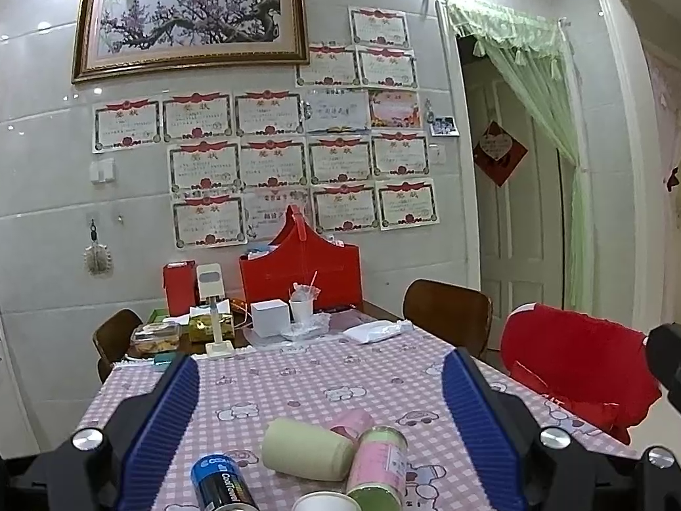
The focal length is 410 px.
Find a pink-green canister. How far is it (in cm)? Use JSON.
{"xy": [378, 476], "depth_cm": 39.5}
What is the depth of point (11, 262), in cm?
130.9
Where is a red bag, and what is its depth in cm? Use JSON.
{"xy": [301, 272], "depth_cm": 139.1}
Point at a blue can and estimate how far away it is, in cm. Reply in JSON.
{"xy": [225, 499], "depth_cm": 36.7}
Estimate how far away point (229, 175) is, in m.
1.520
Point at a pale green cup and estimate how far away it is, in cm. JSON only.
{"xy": [307, 450], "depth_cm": 47.4}
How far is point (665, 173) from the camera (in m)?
1.741
